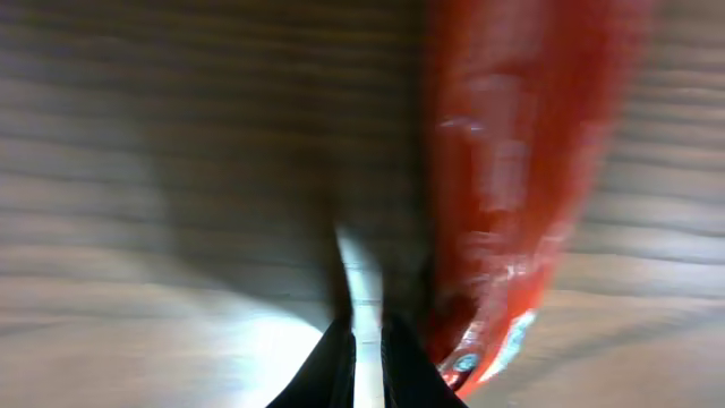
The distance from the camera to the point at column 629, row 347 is 11.5 cm.
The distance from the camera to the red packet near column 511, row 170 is 7.5 cm.
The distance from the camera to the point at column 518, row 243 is 8.2 cm.
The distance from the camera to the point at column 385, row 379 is 9.7 cm.
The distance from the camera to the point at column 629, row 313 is 10.7 cm.
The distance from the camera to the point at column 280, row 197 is 7.5 cm.
